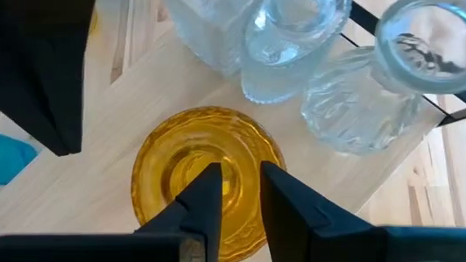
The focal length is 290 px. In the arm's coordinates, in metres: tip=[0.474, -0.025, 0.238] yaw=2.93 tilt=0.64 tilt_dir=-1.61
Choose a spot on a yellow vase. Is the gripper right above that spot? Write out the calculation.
Yellow vase: pixel (181, 153)
Going straight down, the gripper lands at: (241, 175)
Offset right in the picture ≈ -0.026 m
Offset up in the picture ≈ 0.010 m
Picture right, in the arm's axes = (cos(yaw), sin(yaw)) = (cos(2.93), sin(2.93)) = (-0.978, 0.210)
Picture up, in the arm's axes = (-sin(yaw), cos(yaw)) = (-0.210, -0.978)
Move = offset right · picture right + offset up · picture up = -0.026 · (-0.978, 0.210) + 0.010 · (-0.210, -0.978) = (0.023, -0.015) m
New position = tip + move = (0.474, -0.025) + (0.023, -0.015) = (0.497, -0.040) m
Length of the move = √(0.023² + (-0.015)²) = 0.027 m
Lined up (within 0.02 m)? 0.027 ≥ 0.02, so no
